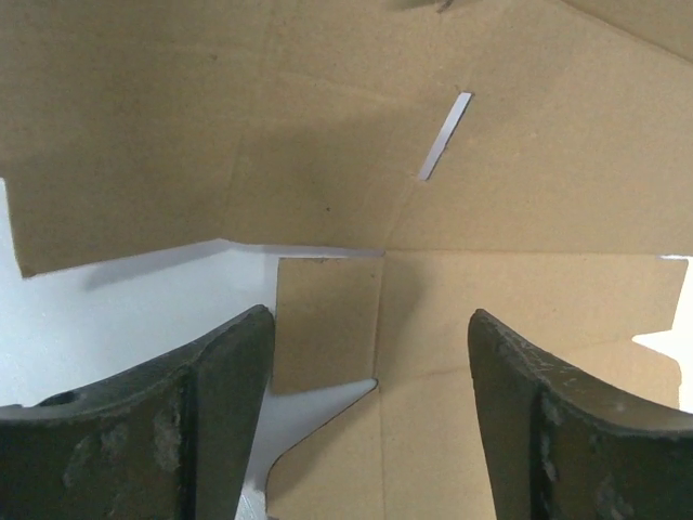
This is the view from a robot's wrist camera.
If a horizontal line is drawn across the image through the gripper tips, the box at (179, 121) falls above it.
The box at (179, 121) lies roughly 7.8 centimeters from the fingertips.
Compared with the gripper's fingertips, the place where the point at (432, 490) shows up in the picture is lower.
